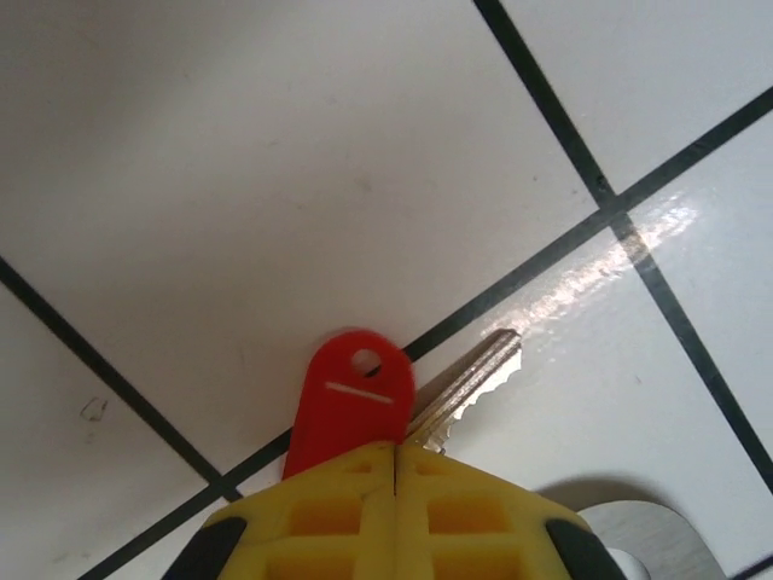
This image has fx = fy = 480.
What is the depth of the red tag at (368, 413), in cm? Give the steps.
Actual span ≈ 2.2 cm
Opposite edges: (301, 398), (407, 423)
Span in the image = √((407 - 301)² + (423 - 398)²) = 109 px
Depth = focal length × actual span / span in the image = 480 × 2.2 / 109 = 9.7 cm
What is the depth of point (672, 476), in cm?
11.0
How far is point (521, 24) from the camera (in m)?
0.082
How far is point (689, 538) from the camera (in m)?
0.115
